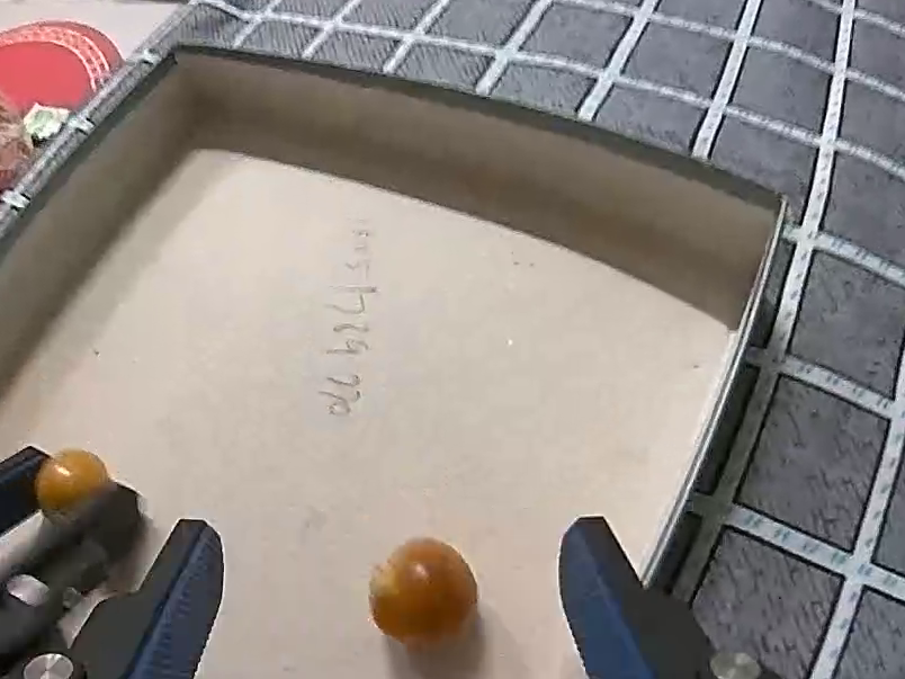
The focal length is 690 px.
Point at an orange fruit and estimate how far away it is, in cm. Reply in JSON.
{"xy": [423, 588], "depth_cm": 13.3}
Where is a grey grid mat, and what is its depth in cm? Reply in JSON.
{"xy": [856, 64], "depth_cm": 19.3}
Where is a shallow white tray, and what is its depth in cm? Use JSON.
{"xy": [518, 311], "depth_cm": 17.7}
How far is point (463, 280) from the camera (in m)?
0.18
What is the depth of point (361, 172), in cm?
21.0
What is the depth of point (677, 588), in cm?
13.8
